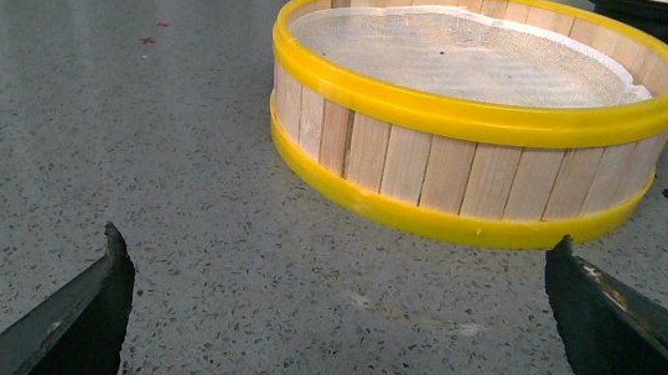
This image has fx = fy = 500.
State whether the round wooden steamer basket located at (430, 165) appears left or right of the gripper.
right
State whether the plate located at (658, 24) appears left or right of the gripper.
right
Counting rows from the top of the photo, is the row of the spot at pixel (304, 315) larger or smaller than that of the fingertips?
larger
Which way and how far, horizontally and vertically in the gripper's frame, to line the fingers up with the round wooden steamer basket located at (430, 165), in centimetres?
right: 5.0 / down: 3.6
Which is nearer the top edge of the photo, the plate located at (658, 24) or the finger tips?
the plate located at (658, 24)
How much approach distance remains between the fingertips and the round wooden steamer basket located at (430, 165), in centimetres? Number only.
10.1
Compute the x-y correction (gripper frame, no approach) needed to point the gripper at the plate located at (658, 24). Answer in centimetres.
right: 27.8 / down: 2.9
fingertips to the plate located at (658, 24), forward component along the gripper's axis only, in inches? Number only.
12.0
